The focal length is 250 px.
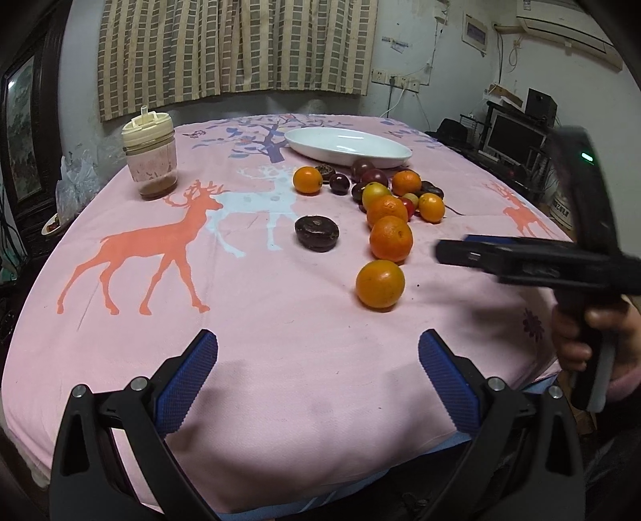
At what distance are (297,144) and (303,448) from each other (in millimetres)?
411

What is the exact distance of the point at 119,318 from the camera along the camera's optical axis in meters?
0.15

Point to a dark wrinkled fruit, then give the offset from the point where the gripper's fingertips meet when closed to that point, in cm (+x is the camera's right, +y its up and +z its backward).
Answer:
[317, 233], offset (0.0, 6.2, -9.2)

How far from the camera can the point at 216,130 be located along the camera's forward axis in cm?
58.0

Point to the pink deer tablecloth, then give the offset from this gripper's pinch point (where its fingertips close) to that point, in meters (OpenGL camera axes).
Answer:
(281, 321), offset (-0.025, -0.005, -0.037)

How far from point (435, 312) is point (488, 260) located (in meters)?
0.07

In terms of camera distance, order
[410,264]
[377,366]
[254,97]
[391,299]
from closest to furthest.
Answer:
1. [377,366]
2. [391,299]
3. [410,264]
4. [254,97]

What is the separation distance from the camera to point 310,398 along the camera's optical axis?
0.12 m

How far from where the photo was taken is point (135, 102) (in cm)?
76.0

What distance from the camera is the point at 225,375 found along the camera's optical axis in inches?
5.06

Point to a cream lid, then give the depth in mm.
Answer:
[148,132], 231 mm

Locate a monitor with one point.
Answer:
(515,138)

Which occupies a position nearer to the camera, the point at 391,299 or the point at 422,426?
the point at 422,426

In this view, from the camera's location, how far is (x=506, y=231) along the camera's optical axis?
0.990ft

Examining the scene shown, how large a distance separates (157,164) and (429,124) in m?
1.65

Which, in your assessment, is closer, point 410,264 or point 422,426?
point 422,426

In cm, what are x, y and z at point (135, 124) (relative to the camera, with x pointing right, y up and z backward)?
(-25.4, 19.4, -23.3)

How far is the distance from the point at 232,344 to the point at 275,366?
0.112 feet

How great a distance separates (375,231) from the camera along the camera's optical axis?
0.22 meters

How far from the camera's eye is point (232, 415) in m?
0.11

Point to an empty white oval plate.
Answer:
[347, 146]

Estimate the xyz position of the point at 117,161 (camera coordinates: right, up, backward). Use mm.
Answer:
(-1020, 524, -869)
